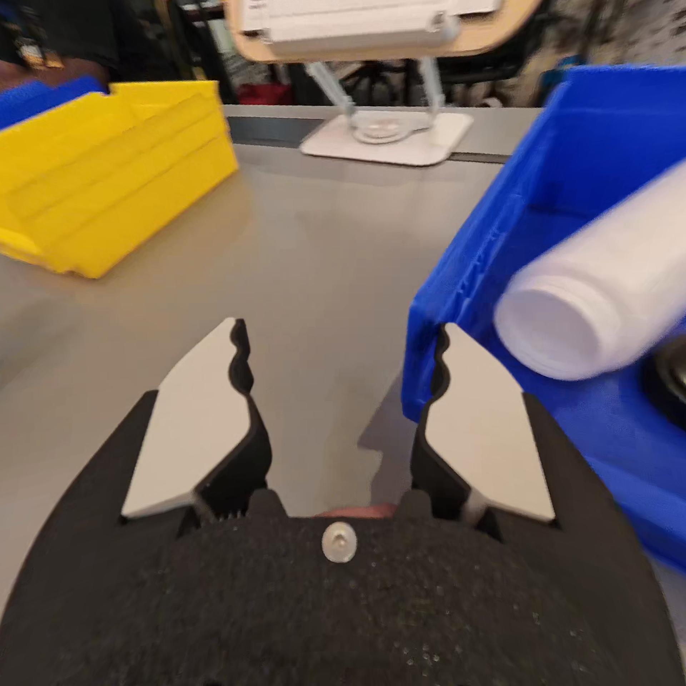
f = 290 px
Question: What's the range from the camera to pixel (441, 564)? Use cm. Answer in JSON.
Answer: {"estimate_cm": 5}

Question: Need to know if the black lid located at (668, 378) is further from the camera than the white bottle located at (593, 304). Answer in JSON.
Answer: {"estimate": true}

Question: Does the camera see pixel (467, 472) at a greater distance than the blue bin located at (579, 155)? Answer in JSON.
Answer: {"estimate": false}

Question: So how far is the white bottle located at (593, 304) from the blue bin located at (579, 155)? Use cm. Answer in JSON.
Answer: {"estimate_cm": 20}

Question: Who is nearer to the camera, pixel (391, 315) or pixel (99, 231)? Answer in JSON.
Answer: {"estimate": "pixel (391, 315)"}

